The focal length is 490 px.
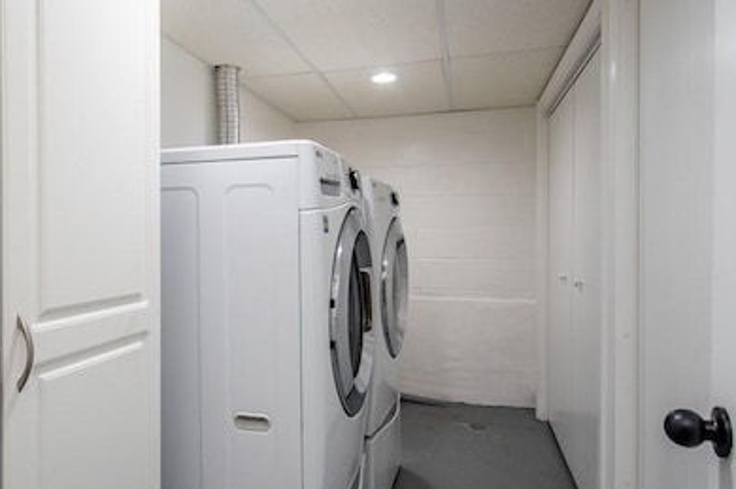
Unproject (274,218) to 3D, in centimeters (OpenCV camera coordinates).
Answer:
(-29, -8, 144)

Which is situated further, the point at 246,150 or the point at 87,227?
the point at 246,150

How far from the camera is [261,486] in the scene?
1.48 m

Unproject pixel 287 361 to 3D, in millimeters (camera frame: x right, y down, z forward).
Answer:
(-248, 345, 1456)

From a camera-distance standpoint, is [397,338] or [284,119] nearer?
[397,338]

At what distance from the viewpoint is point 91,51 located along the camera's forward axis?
943mm

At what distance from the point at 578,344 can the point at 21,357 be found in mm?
2601

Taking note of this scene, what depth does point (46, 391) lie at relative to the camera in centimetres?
85

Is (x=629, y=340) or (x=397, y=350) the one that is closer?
(x=629, y=340)

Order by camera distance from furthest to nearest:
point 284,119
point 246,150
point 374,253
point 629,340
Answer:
point 284,119, point 374,253, point 629,340, point 246,150

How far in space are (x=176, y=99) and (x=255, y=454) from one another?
1.76 m

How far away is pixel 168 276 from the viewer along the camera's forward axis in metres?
1.49

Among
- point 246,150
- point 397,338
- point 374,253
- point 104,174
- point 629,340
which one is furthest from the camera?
point 397,338

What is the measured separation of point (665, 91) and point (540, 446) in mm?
2521

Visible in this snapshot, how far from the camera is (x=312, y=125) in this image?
4243mm

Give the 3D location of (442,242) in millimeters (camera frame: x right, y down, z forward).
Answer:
(565, -25, 4175)

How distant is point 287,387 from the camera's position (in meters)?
1.45

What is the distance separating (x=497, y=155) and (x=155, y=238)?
11.0 ft

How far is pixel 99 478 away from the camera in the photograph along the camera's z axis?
1.00 m

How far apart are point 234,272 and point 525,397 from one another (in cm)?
324

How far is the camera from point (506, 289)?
4124 millimetres

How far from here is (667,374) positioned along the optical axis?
5.44 feet

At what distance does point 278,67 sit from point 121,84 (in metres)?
1.86
